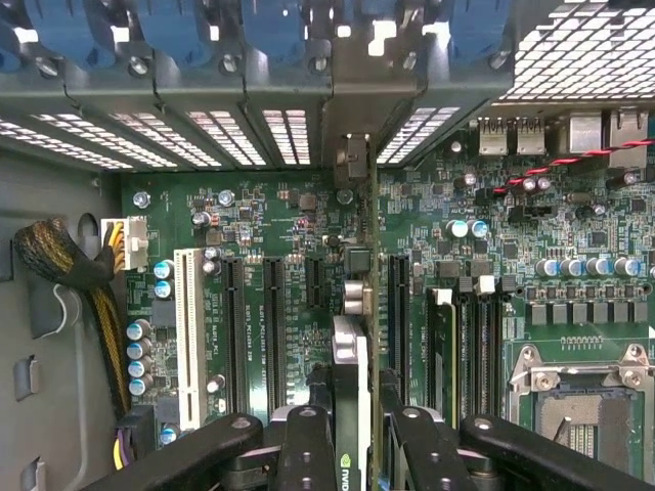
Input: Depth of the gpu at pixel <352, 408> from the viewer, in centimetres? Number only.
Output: 12.8
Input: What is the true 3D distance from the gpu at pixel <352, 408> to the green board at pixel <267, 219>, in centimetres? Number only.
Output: 10.5
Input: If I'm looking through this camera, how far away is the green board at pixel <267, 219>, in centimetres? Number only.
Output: 20.1
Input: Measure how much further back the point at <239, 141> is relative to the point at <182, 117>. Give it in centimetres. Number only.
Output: 3.0
